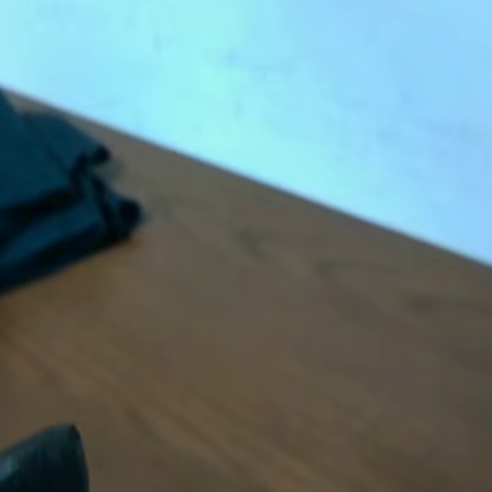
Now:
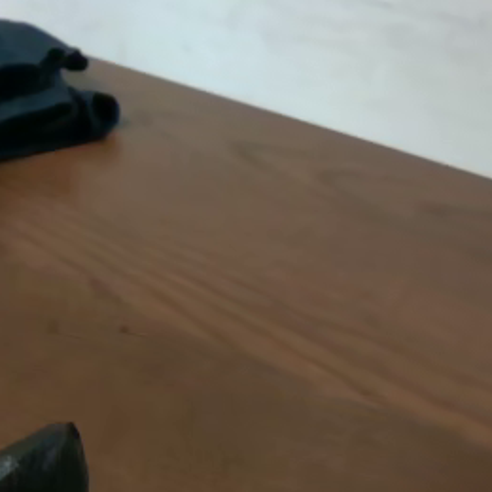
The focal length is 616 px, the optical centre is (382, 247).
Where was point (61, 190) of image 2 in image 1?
[97, 305]
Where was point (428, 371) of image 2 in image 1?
[400, 490]
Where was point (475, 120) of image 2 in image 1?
[459, 210]
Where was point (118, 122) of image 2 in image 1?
[140, 220]
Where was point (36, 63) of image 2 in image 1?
[68, 182]
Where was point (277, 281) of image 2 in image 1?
[280, 399]
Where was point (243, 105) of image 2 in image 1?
[251, 179]
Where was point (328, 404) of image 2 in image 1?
out of view
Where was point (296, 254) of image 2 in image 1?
[296, 367]
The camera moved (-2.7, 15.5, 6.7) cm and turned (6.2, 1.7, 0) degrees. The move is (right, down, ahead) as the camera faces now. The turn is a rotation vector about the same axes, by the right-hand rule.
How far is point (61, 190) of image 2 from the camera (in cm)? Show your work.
Same point in image 1: (97, 305)
Lens distortion: small
Without the rotation = (97, 305) rotated by (-6.2, -1.7, 0) degrees = (70, 375)
Disparity in y = 375 - 190 = 185 px
Pixels from centre = 375 - 247 = 128 px
Depth = (focal length × move down - pixels from centre × move ahead) / disparity = (616 × 15.5 - 128 × 6.7) / 185 = (9548 - 857.6) / 185 = 8690.4 / 185 = 47.0 cm
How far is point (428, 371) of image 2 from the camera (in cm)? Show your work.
Same point in image 1: (400, 490)
Lens distortion: small
Without the rotation = (400, 490) rotated by (-6.2, -1.7, 0) degrees = (382, 571)
Disparity in y = 571 - 371 = 200 px
Pixels from centre = 571 - 247 = 324 px
Depth = (focal length × move down - pixels from centre × move ahead) / disparity = (616 × 15.5 - 324 × 6.7) / 200 = (9548 - 2170.8) / 200 = 7377.2 / 200 = 36.9 cm
